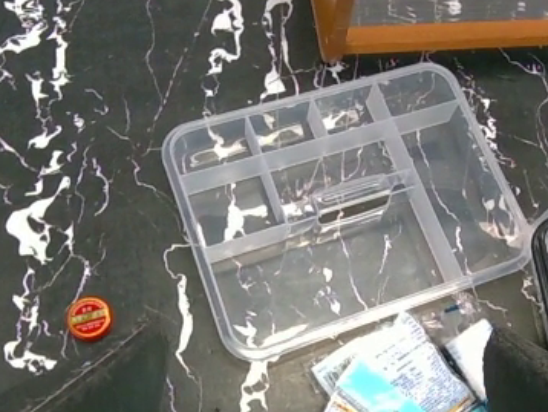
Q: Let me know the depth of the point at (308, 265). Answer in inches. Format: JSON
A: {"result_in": 15.0}
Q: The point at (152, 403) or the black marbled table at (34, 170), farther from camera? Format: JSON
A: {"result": "black marbled table at (34, 170)"}
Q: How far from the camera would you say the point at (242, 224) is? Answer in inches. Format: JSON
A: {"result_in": 15.4}
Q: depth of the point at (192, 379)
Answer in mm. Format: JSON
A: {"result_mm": 351}
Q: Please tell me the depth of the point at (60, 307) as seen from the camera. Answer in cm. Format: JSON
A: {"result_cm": 36.6}
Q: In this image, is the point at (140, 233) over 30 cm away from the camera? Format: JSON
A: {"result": true}
